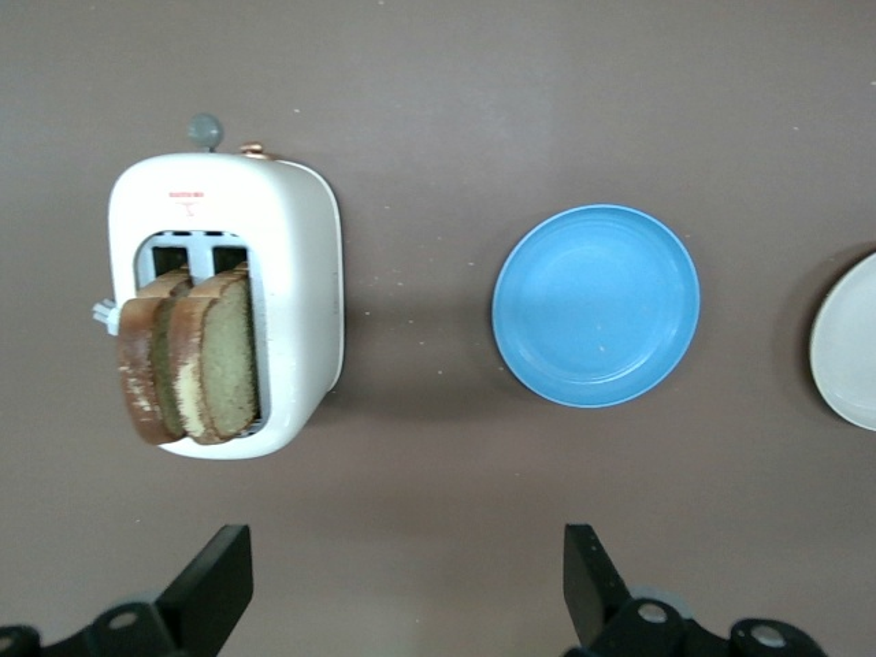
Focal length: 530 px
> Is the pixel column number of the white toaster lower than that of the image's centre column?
yes
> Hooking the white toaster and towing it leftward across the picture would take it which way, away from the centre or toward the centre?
away from the centre
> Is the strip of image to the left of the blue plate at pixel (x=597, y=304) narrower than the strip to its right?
no
